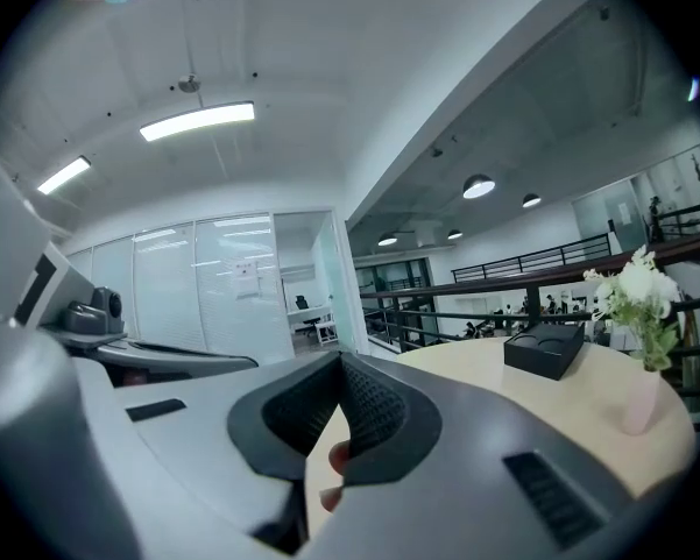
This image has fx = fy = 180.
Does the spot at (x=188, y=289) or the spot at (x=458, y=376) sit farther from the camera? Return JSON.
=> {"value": "spot at (x=188, y=289)"}
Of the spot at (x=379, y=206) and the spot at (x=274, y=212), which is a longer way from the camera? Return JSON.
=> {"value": "spot at (x=379, y=206)"}
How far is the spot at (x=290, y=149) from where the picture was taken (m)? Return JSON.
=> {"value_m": 2.34}
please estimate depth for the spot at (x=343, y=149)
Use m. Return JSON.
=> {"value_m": 2.29}
